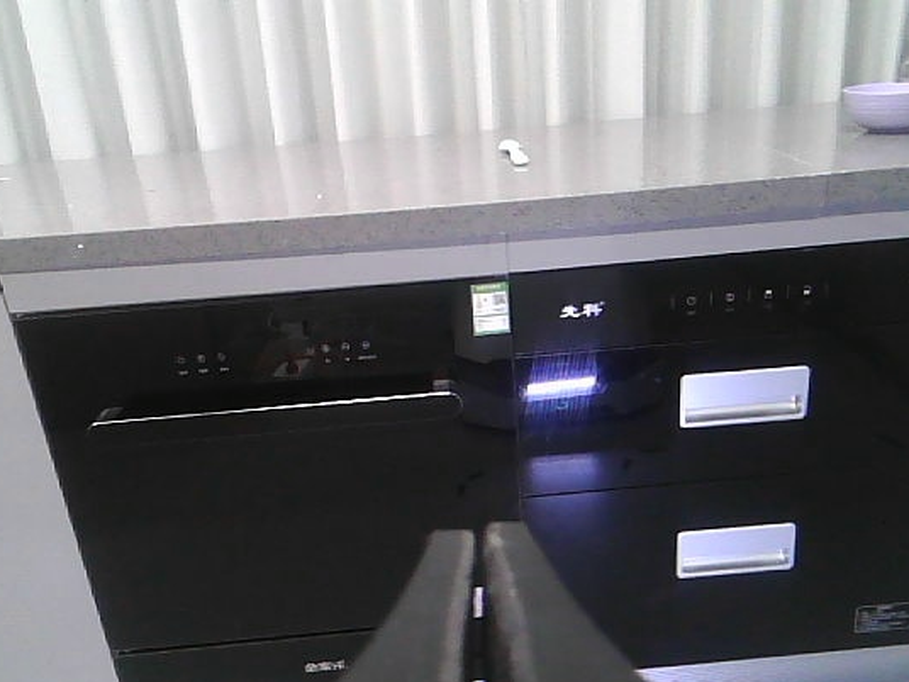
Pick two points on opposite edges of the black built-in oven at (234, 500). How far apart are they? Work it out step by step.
True size ≈ 57.2 cm
Endpoints: (69, 513), (514, 478)
Size in the image = √((514 − 69)² + (513 − 478)²) = 446 px
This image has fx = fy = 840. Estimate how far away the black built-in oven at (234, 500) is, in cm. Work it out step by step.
Distance from the camera = focal length × true size / size in the image = 840 × 57.2 / 446 = 107.7 cm
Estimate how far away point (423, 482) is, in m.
1.110
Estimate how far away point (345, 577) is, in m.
1.160
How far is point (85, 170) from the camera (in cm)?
140.5
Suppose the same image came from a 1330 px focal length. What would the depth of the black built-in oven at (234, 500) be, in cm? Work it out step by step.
Distance from the camera = focal length × true size / size in the image = 1330 × 57.2 / 446 = 170.6 cm
